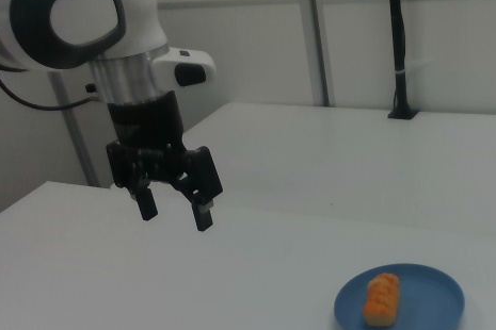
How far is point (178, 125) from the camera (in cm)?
73.8
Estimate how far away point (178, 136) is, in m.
0.740
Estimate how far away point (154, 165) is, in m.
0.749
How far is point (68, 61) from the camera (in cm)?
60.3
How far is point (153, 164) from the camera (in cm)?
74.9
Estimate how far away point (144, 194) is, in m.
0.816
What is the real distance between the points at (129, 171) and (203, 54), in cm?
19.2
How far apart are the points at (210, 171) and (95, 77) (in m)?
0.156
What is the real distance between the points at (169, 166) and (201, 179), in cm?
4.7
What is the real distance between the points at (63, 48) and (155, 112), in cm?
13.4
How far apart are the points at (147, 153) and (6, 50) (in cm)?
19.7
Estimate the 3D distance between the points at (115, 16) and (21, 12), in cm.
8.7
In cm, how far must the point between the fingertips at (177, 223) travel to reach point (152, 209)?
4.5
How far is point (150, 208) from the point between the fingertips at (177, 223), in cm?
4.5
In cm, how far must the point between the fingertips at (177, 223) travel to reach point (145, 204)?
4.9
